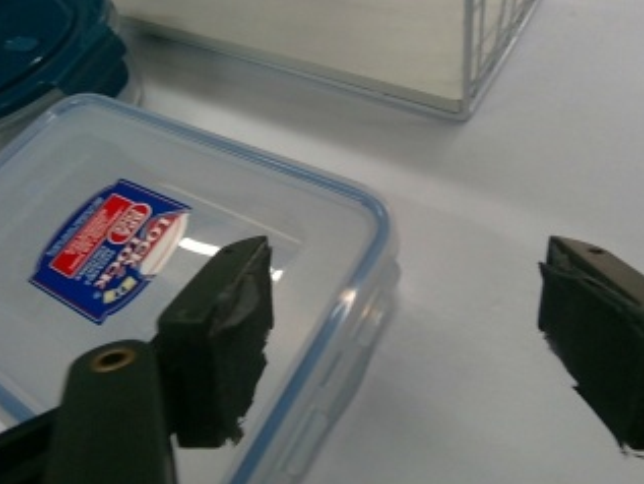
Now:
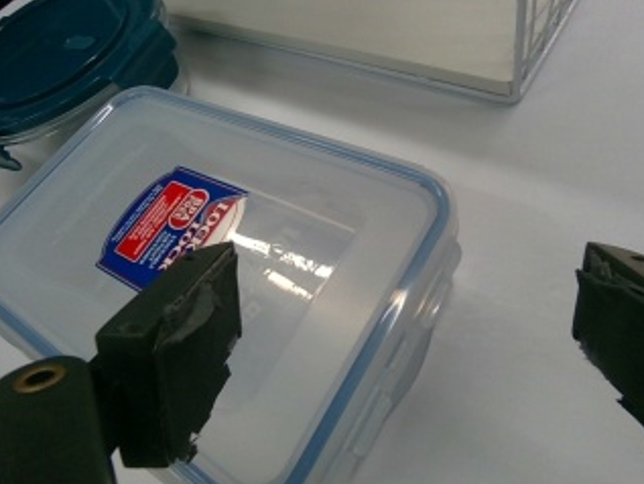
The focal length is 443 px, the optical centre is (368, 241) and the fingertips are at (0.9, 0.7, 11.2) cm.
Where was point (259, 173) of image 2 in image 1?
[203, 188]
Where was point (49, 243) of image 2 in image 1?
out of view
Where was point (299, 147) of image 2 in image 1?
[247, 163]
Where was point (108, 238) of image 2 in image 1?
[43, 253]
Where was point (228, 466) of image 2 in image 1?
out of view
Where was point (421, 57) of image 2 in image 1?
[376, 73]
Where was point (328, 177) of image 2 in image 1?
[273, 194]
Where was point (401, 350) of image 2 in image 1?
[337, 369]
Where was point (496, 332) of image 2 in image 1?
[439, 346]
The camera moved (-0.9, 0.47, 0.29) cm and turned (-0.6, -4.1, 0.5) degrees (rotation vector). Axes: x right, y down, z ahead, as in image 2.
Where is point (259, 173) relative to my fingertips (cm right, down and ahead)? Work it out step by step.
Match in image 1: (203, 188)
Lens distortion: small
Corrected for the turn = (203, 188) rotated by (0.6, 4.1, -0.5) degrees = (238, 186)
Shift in x = 238 - 259 = -21 px
Pixels from centre = 238 - 368 = -130 px
Depth = (focal length × move right - pixels from centre × move ahead) / shift = (443 × (-0.9) - (-130) × 0.29) / (-21) = (-398.7 - (-37.7)) / (-21) = -361 / (-21) = 17.2 cm
Right of the camera = (x - centre x) × depth / focal length = (259 - 368) × 17.2 / 443 = -4.2 cm
Down from the camera = (y - centre y) × depth / focal length = (173 - 241) × 17.2 / 443 = -2.6 cm
Offset = (right, down, depth) - fingertips = (-4.2, -2.6, 17.2) - (0.9, 0.7, 11.2) = (-5.1, -3.3, 6.0) cm
Between the fingers? no
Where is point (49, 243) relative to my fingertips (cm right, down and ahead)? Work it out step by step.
Match in image 1: out of view, so can't triangulate
Estimated depth ≈ 18.1 cm
Right of the camera ≈ -13.2 cm
Down from the camera ≈ 0.1 cm
Offset = (right, down, depth) - fingertips = (-13.2, 0.1, 18.1) - (0.9, 0.7, 11.2) = (-14.1, -0.6, 6.9) cm
Between the fingers? no
